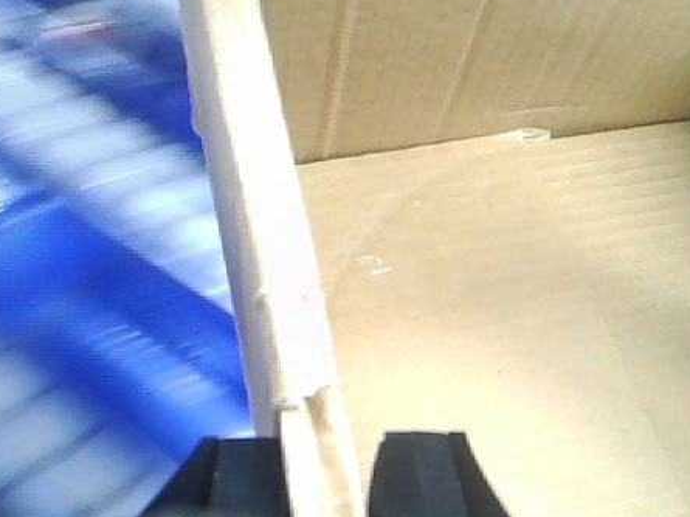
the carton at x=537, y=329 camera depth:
0.322 meters
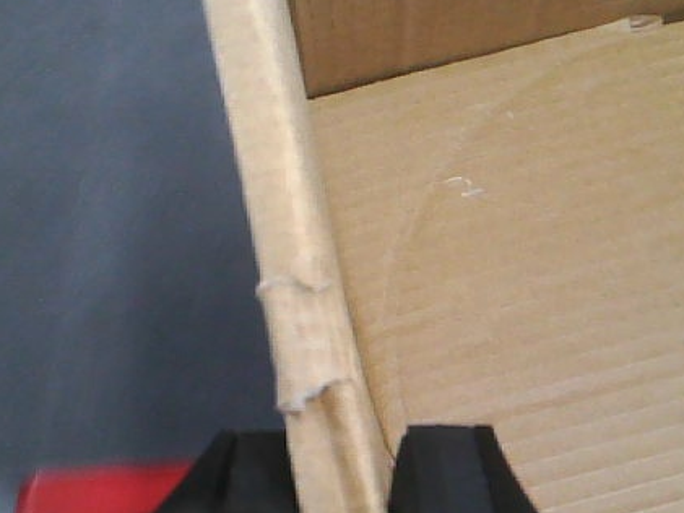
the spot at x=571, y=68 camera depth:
0.332 meters
